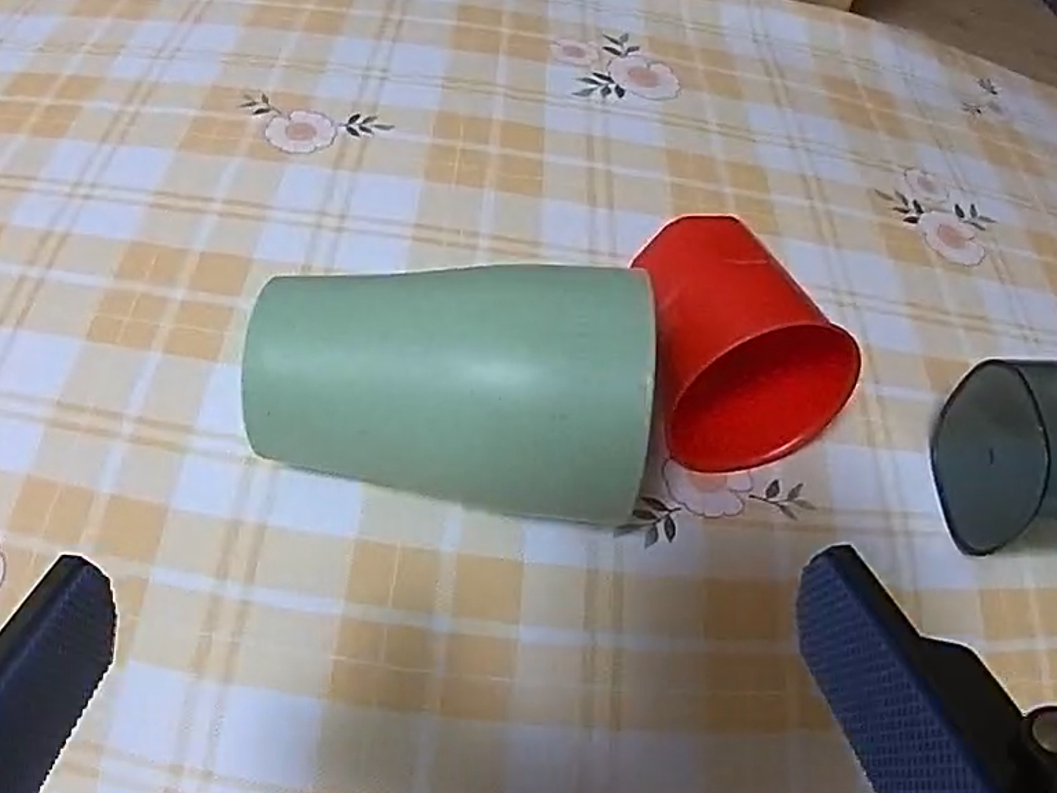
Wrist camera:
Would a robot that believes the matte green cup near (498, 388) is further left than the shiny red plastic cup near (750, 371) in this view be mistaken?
no
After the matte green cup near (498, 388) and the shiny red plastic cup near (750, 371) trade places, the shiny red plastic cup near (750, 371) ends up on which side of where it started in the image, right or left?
left
